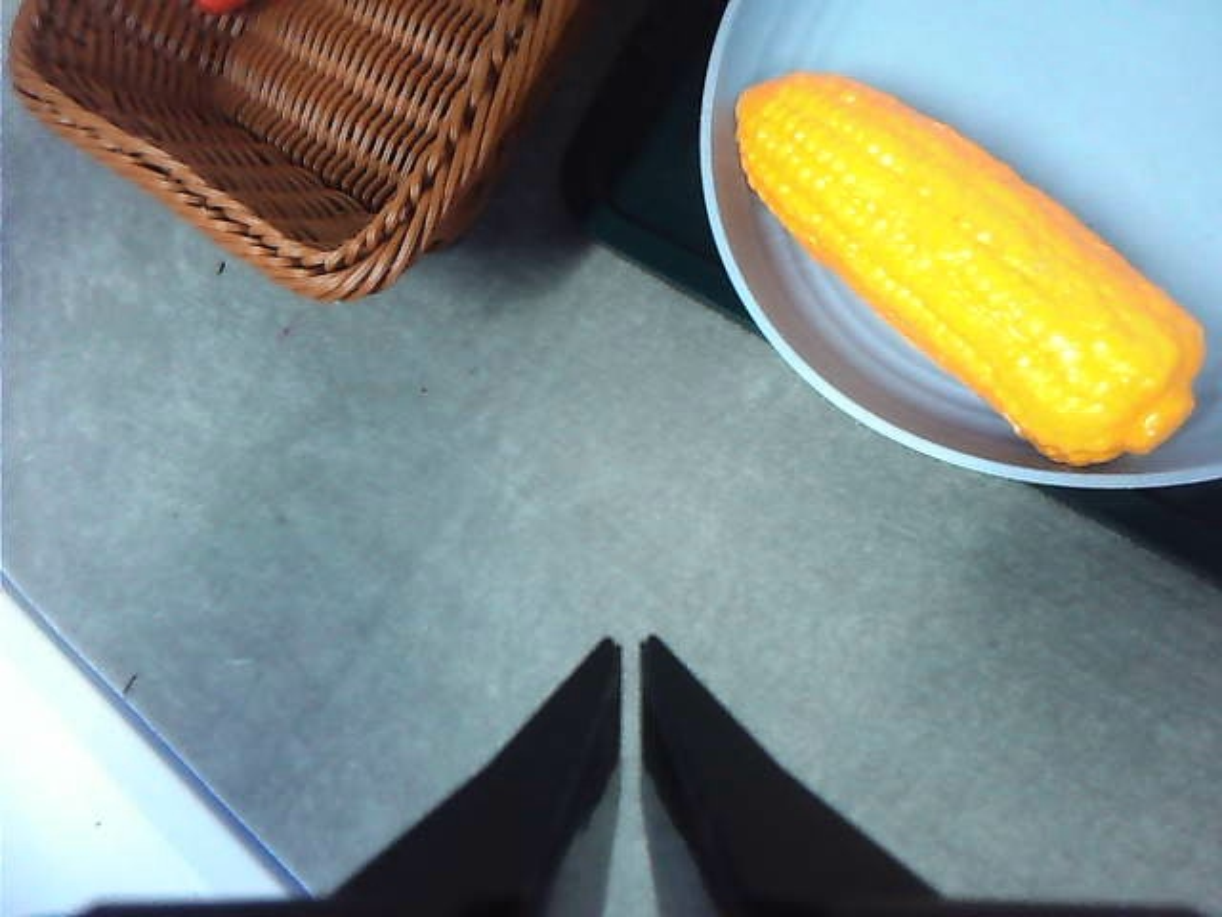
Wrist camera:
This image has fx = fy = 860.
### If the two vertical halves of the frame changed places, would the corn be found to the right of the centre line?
no

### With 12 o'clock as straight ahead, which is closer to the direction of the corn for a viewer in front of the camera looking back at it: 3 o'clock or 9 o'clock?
9 o'clock

